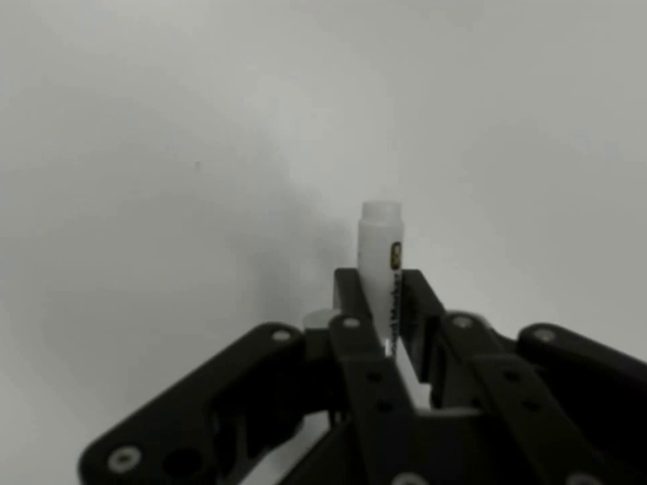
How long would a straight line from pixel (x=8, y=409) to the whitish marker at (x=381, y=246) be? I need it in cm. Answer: 16.4
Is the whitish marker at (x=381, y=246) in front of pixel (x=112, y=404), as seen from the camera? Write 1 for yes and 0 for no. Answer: 1
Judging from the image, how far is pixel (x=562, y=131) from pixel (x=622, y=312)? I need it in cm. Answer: 8.8
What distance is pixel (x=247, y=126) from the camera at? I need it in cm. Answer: 20.3
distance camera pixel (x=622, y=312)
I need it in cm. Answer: 23.7
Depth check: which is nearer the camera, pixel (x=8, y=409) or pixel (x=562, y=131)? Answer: pixel (x=8, y=409)
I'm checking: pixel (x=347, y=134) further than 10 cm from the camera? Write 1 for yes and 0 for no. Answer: 1
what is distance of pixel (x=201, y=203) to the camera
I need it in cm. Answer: 20.2
